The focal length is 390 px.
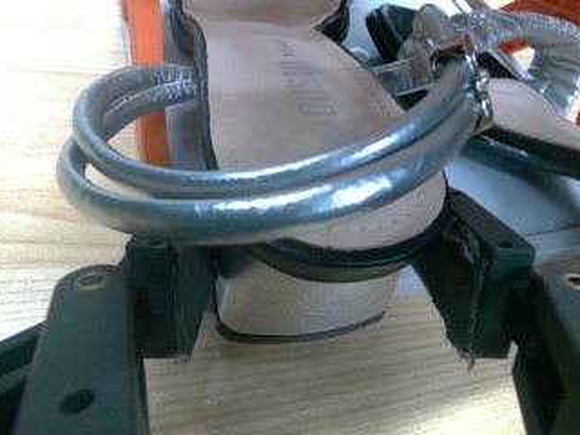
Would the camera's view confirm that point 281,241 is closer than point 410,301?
Yes

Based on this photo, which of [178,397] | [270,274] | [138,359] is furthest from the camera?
[178,397]

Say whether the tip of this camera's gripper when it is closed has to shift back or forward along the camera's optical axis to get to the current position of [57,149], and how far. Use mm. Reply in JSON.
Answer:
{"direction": "forward", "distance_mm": 31}

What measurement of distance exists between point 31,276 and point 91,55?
0.344ft

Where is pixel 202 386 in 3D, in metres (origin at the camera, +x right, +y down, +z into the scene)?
(-0.025, 0.048, 0.110)

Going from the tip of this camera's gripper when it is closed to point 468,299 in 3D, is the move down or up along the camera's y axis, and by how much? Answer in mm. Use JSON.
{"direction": "down", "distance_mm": 21}

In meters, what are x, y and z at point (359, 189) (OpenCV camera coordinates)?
(0.012, -0.005, 0.065)

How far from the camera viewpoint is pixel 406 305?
143mm

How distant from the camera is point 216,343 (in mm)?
118

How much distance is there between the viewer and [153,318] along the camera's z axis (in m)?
0.07

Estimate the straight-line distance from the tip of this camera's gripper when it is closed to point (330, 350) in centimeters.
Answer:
5.2

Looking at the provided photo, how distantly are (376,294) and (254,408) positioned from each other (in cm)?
5.1

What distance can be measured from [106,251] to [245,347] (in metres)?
0.05

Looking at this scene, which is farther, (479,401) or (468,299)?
(479,401)

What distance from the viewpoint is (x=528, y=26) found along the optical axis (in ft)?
0.56

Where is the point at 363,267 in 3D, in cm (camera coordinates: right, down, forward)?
(1.4, 1.0, 7.6)

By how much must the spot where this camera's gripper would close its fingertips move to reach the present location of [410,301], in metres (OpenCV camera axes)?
(0.040, 0.036, 0.036)

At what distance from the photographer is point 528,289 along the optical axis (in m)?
0.07

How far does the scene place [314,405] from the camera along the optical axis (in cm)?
11.6

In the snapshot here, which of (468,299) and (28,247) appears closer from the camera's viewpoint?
(468,299)

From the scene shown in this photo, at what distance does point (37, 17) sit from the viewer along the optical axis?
17.3cm

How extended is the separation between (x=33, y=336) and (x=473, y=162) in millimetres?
182

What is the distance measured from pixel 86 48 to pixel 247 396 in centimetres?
15.9

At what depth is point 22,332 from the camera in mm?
66

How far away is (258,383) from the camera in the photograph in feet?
0.38

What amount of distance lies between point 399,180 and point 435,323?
0.305 feet

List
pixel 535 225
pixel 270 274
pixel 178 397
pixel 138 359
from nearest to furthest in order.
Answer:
pixel 138 359, pixel 270 274, pixel 178 397, pixel 535 225
